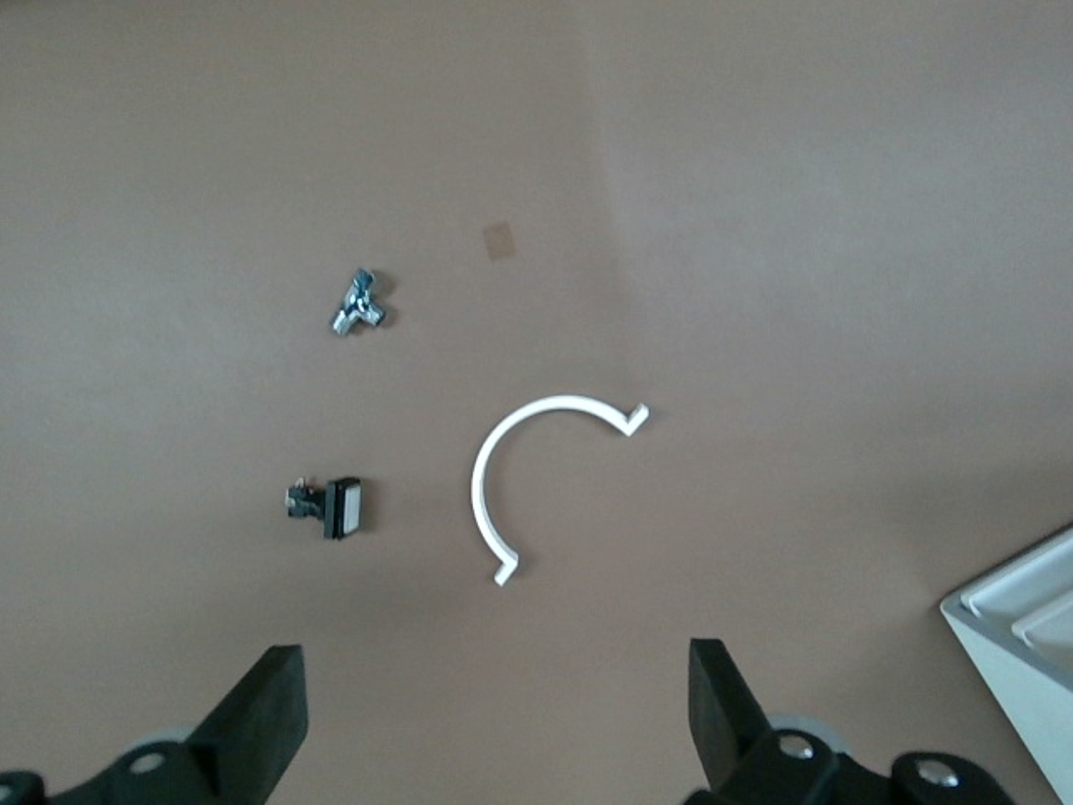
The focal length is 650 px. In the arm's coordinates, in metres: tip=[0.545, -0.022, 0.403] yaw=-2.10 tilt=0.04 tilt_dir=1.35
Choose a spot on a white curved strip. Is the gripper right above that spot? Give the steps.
White curved strip: at (624, 423)
Spot straight below the gripper: (550, 433)
Gap right in the picture ≈ 0.063 m
Gap up in the picture ≈ 0.010 m
Picture right, in the arm's axes = (cos(yaw), sin(yaw)) = (cos(-2.10), sin(-2.10)) = (-0.505, -0.863)
Picture up, in the arm's axes = (-sin(yaw), cos(yaw)) = (0.863, -0.505)
Move = gap right · picture right + gap up · picture up = 0.063 · (-0.505, -0.863) + 0.010 · (0.863, -0.505) = (-0.023, -0.059) m
New position = tip + move = (0.545, -0.022) + (-0.023, -0.059) = (0.522, -0.081) m
Distance to move = √((-0.023)² + (-0.059)²) = 0.063 m
Lined up (within 0.02 m)? 0.063 ≥ 0.02, so no
